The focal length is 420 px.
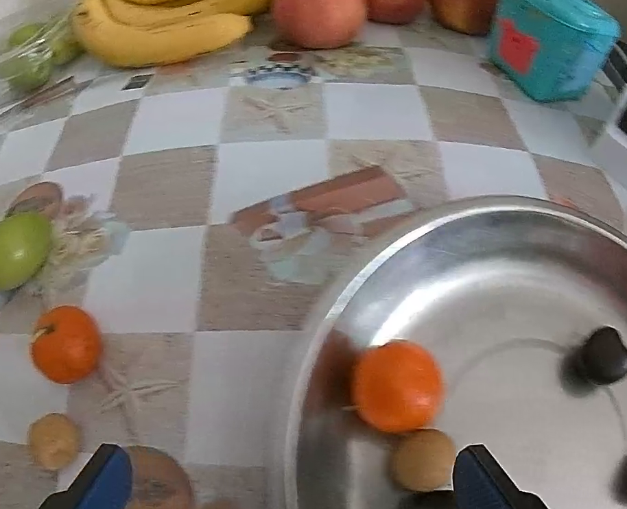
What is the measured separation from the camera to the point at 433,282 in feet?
0.629

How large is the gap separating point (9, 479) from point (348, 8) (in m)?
0.374

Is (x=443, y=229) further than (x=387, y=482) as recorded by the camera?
Yes

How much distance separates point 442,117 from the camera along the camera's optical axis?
26.7cm

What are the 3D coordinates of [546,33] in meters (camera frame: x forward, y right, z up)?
(0.240, 0.166, 0.167)

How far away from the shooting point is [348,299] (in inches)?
6.54

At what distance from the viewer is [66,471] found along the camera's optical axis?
0.508 feet

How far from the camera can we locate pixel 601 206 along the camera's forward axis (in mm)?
232

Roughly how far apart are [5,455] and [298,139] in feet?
0.814

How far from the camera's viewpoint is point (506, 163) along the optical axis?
0.246 metres

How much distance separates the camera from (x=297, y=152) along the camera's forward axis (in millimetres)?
250

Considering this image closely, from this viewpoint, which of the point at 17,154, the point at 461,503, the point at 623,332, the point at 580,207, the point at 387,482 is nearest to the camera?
the point at 461,503

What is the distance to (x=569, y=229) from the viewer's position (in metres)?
0.186

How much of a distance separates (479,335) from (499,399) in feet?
0.104

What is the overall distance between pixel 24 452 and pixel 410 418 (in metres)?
0.188

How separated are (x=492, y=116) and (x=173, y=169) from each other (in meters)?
0.218

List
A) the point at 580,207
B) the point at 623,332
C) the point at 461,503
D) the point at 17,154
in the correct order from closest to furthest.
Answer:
the point at 461,503
the point at 623,332
the point at 580,207
the point at 17,154

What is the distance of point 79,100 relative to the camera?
0.302 metres

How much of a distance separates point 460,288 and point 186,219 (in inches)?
5.87

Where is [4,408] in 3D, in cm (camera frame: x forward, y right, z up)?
(17.1, -16.7, -7.5)

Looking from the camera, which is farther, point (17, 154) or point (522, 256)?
point (17, 154)

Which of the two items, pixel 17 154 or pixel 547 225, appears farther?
pixel 17 154

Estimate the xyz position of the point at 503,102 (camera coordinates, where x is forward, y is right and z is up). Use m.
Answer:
(0.283, 0.143, 0.120)
